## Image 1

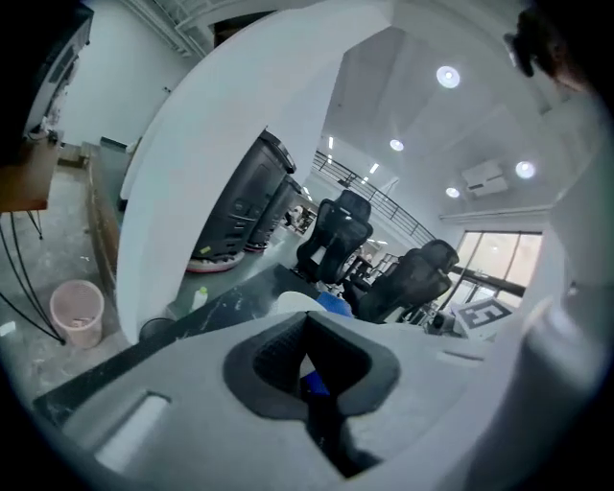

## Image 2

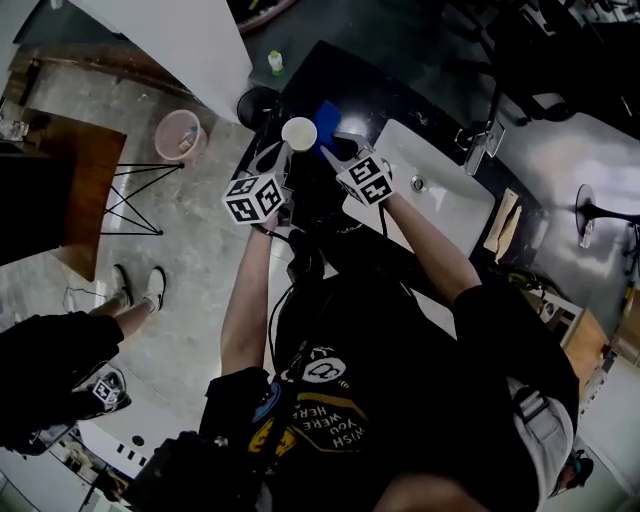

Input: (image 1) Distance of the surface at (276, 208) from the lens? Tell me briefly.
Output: 169 cm from the camera.
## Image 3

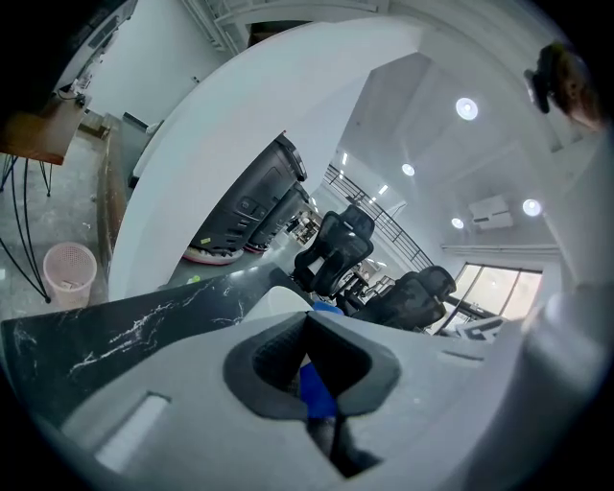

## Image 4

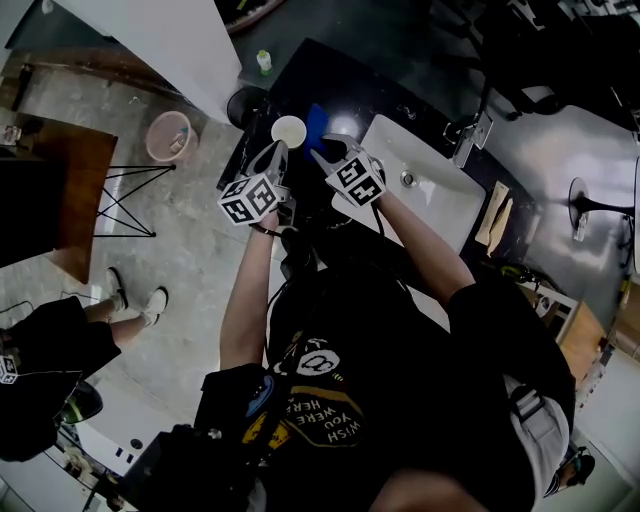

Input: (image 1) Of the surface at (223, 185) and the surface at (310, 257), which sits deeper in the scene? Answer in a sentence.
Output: The surface at (310, 257) is farther.
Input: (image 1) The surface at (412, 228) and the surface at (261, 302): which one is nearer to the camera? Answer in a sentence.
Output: The surface at (261, 302) sits closer.
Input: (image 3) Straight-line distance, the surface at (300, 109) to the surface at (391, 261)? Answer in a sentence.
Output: It comes to 722 cm.
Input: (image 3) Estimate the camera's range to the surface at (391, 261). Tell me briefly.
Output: Around 627 cm.
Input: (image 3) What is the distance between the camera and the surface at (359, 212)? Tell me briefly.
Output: Roughly 111 cm.
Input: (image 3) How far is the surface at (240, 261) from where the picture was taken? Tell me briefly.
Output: Depth: 145 cm.
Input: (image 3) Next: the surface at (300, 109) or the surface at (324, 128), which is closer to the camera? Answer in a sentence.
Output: It's the surface at (300, 109).
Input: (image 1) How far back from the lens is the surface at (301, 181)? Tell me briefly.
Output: Maybe 404 cm.
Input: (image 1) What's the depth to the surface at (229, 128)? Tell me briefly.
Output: Close to 36 cm.
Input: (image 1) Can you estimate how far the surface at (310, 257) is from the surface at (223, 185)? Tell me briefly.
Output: Around 95 cm.
